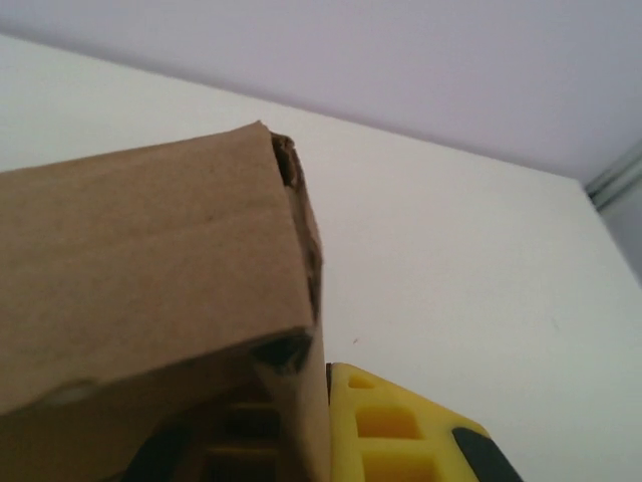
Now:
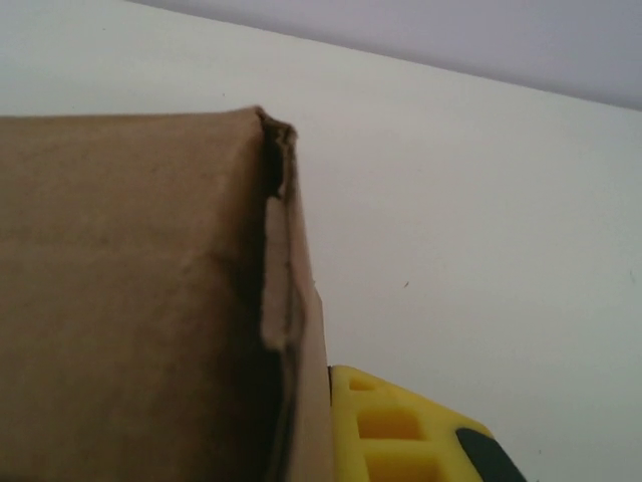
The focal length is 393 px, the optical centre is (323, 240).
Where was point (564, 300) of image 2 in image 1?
[500, 351]
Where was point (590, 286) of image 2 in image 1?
[522, 336]
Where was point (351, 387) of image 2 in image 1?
on the gripper
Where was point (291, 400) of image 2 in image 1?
on the gripper
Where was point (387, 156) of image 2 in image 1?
[336, 213]
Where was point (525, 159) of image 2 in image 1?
[460, 216]
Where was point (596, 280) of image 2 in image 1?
[526, 330]
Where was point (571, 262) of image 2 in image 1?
[504, 314]
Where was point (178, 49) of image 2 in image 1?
[127, 102]
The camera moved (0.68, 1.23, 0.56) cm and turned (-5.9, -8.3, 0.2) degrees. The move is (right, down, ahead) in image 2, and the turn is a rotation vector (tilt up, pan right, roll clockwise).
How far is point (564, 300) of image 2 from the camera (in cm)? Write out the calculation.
Same point in image 1: (500, 351)
Lens distortion: small
With the camera's turn undone = (500, 351) rotated by (5.9, 8.3, -0.2) degrees = (569, 315)
Shift in y = 315 - 300 = 15 px
Pixels from centre = 315 - 240 = 75 px
Depth = (focal length · move down - pixels from centre · move ahead) / shift = (393 · 1.23 - 75 · 0.56) / 15 = (483.39 - 42) / 15 = 441.39 / 15 = 29.4 cm
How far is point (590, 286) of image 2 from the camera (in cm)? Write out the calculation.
Same point in image 1: (522, 336)
Lens distortion: small
With the camera's turn undone = (522, 336) rotated by (5.9, 8.3, -0.2) degrees = (595, 300)
Shift in y = 300 - 286 = 14 px
Pixels from centre = 300 - 240 = 60 px
Depth = (focal length · move down - pixels from centre · move ahead) / shift = (393 · 1.23 - 60 · 0.56) / 14 = (483.39 - 33.6) / 14 = 449.79 / 14 = 32.1 cm
